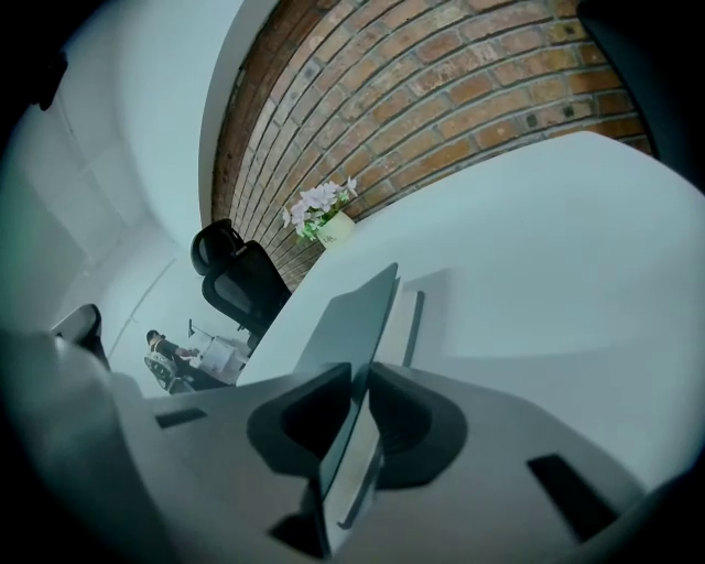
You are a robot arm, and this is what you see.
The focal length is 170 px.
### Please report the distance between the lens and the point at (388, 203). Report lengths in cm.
52cm

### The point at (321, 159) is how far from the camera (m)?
0.47m

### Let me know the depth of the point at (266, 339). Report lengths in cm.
38cm

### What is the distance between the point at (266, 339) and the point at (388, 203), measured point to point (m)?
0.55m

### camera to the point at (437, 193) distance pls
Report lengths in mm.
312mm

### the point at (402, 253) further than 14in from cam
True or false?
False

